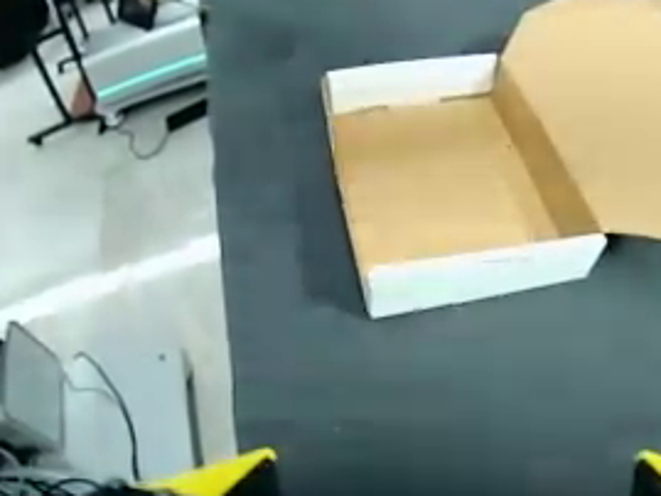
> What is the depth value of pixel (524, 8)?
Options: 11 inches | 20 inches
20 inches
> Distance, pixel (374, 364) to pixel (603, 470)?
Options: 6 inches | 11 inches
6 inches
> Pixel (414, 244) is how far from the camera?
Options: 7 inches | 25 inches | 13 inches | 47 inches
13 inches
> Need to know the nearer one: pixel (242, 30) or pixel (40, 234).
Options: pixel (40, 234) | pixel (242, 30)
pixel (242, 30)
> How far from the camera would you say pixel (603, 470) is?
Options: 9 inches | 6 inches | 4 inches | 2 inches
9 inches
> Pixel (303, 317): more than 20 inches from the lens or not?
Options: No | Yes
No
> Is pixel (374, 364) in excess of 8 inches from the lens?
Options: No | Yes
Yes
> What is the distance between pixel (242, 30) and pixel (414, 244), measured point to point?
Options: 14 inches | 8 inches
14 inches
